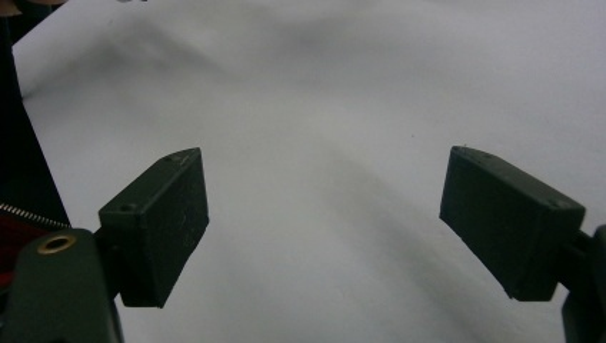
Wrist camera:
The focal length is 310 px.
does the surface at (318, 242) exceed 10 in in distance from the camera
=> no
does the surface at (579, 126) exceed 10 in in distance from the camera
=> no
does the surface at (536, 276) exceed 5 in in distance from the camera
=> no
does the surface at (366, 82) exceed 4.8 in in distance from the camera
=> yes
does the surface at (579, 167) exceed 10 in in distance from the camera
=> no
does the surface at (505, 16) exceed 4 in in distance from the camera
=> yes
